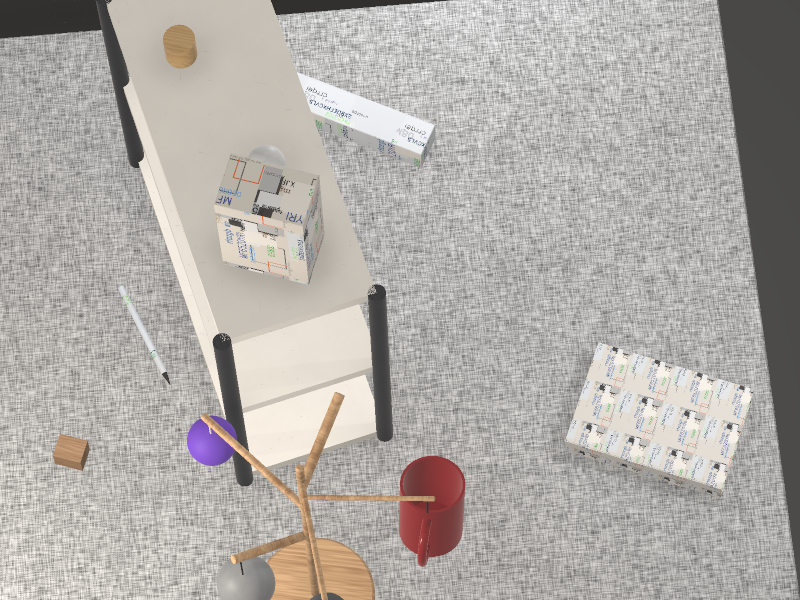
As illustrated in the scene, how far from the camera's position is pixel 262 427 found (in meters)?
4.223

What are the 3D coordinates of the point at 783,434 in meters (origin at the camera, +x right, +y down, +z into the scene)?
(0.539, 0.189, 4.921)

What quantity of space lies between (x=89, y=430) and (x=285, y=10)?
0.643 m

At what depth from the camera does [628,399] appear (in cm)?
421.2

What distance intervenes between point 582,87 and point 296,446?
1.971ft

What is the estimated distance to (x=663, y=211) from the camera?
4.342 meters

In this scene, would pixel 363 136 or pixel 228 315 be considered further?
pixel 363 136

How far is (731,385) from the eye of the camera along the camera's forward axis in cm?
421.7

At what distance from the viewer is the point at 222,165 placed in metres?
3.892

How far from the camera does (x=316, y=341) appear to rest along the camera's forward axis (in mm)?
4037

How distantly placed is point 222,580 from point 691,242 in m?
0.773

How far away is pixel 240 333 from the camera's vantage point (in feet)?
12.511

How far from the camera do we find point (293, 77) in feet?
12.901

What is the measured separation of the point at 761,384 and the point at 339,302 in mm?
668

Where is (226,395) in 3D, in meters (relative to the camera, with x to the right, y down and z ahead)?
(-0.195, 0.107, 3.933)

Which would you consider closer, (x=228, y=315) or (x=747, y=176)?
(x=228, y=315)
